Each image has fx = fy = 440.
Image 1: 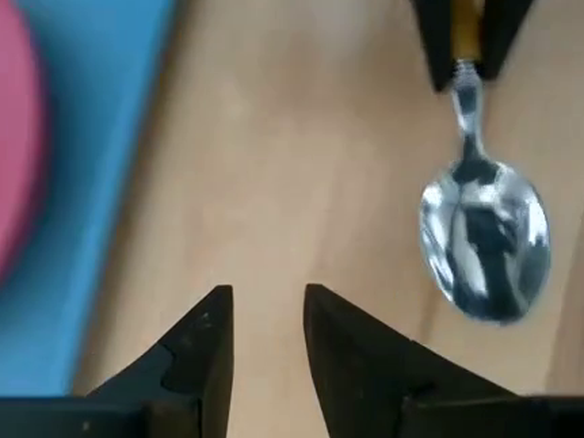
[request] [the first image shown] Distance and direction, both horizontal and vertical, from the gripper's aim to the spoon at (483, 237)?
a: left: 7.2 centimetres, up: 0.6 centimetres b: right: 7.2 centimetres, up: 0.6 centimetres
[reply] b
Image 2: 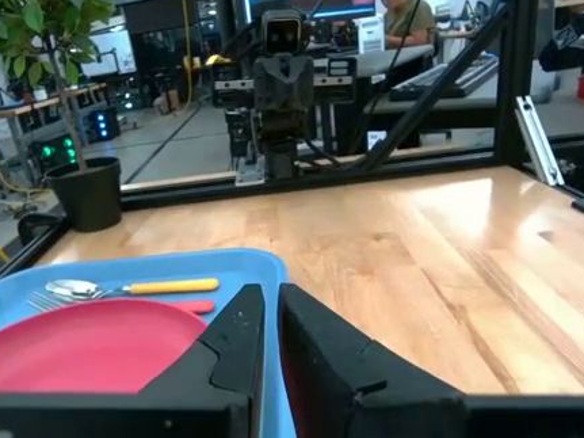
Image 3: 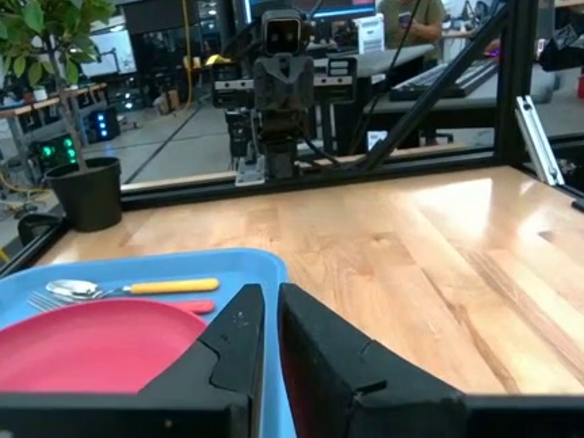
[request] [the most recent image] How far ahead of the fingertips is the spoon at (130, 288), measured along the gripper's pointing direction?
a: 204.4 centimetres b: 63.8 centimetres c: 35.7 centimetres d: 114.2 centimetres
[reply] c
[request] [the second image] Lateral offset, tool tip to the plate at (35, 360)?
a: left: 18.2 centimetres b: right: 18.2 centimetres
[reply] a
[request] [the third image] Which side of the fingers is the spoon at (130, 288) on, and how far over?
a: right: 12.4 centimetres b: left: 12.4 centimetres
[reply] b
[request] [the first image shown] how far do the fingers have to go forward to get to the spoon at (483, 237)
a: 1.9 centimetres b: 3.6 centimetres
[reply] b
